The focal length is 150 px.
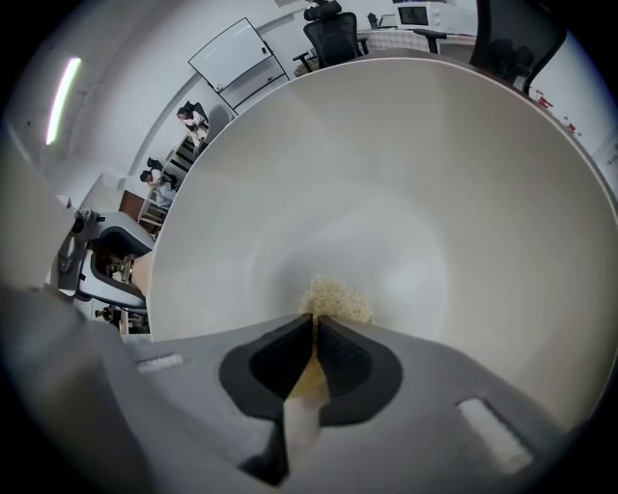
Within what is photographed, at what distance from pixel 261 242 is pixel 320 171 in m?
0.101

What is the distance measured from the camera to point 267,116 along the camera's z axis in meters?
0.115

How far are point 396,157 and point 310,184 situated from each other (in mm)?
89

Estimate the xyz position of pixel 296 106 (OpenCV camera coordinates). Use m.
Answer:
(-0.014, -0.132, 0.111)

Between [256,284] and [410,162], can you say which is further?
[256,284]

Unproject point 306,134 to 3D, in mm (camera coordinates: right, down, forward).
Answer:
(-4, -110, 129)

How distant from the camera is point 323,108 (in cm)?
10.9

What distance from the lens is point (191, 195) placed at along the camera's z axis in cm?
12.6

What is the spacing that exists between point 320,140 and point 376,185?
0.237 ft

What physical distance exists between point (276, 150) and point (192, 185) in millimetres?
97

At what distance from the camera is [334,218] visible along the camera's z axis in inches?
5.37

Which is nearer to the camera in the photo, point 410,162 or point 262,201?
point 410,162

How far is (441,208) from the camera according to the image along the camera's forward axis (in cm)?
9.0

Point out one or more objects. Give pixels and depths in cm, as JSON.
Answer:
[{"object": "pan wall", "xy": [407, 163], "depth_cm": 10.3}, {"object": "yellowish scrubber", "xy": [338, 301], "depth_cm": 12.0}]

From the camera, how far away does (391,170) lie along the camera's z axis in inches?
4.50

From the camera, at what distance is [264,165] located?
145 millimetres

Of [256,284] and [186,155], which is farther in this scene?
[186,155]

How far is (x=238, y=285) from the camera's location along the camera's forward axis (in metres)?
0.149
